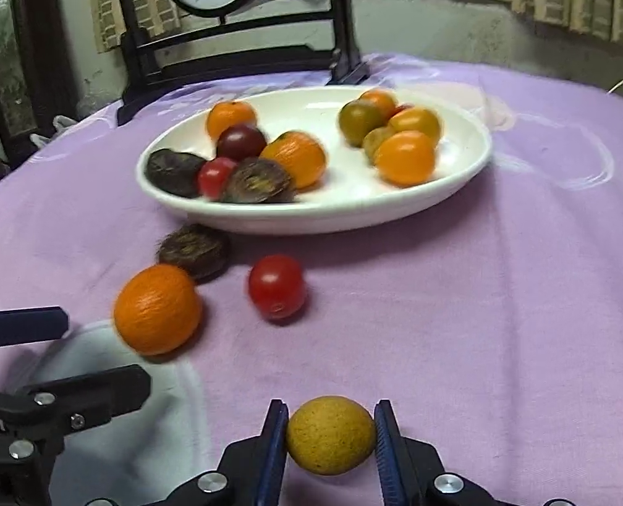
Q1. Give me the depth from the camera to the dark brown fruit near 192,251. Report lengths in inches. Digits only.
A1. 7.8

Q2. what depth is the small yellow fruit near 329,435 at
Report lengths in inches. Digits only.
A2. 3.8

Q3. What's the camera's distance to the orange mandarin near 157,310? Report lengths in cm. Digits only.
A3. 15.6

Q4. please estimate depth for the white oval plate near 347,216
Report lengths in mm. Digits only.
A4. 178

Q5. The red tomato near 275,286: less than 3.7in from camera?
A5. No.

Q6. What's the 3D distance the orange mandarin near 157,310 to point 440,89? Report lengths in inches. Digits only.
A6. 15.1

